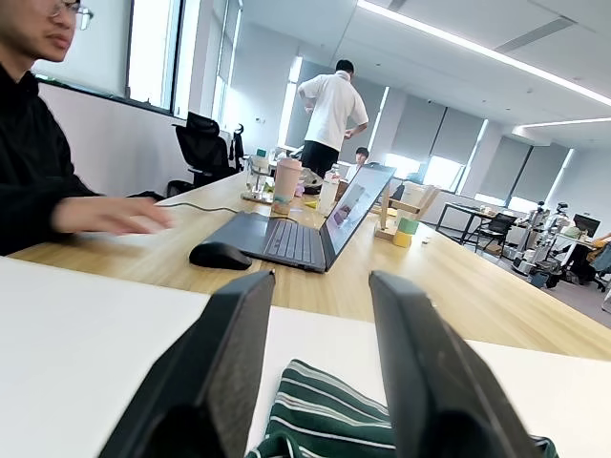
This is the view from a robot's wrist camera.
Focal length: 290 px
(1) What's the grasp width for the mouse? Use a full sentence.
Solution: The estimated width of the mouse is 41 mm.
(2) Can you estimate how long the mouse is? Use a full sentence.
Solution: In real life, the mouse is about 91 mm long.
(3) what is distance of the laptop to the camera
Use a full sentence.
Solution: The laptop sits 754 mm from the camera.
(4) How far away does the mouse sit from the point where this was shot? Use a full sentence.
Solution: The mouse sits 441 mm from the camera.
